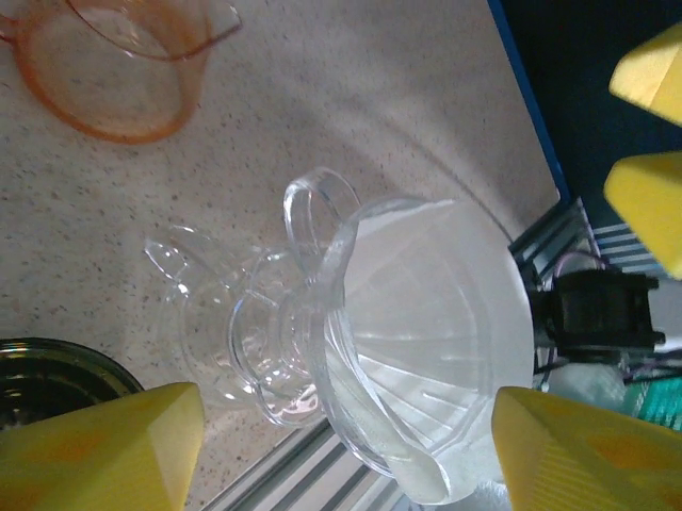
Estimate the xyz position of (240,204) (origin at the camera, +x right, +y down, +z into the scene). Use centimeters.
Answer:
(-7.5, -3.7, 31.0)

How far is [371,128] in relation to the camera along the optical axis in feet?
1.334

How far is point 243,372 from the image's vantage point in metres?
0.291

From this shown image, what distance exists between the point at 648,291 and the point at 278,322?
1.056ft

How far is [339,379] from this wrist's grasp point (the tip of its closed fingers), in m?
0.037

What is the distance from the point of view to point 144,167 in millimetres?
272

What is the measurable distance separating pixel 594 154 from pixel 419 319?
1.952ft

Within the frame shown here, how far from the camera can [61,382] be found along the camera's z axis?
0.180 m

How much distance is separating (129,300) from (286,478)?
0.167 meters

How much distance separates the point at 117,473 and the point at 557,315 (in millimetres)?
416

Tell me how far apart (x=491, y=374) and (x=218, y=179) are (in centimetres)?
22.5

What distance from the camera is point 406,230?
0.164m

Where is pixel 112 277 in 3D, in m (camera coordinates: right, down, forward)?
(-0.139, 0.014, 0.250)

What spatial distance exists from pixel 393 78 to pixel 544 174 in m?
0.311

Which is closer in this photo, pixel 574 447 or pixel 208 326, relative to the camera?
pixel 574 447

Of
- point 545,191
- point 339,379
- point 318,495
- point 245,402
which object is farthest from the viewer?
point 545,191

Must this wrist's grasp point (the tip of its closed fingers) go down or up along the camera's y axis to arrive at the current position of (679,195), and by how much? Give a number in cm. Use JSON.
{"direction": "up", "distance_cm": 5.2}

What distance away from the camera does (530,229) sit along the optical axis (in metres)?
0.565

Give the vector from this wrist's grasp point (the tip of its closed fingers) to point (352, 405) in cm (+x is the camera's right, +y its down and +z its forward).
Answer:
(0.2, 1.3, 3.7)

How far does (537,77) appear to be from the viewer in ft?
2.096

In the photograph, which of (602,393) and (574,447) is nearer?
(574,447)

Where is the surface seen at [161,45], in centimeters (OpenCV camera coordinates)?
(-12.7, -14.9, 29.1)

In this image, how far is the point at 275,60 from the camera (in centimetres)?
35.0

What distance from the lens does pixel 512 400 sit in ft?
0.274

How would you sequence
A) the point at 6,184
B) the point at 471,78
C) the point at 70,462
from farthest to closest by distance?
the point at 471,78, the point at 6,184, the point at 70,462

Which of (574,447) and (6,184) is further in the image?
(6,184)

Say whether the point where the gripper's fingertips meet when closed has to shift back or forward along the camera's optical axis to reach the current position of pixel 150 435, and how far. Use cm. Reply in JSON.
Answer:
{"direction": "back", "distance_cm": 2.2}
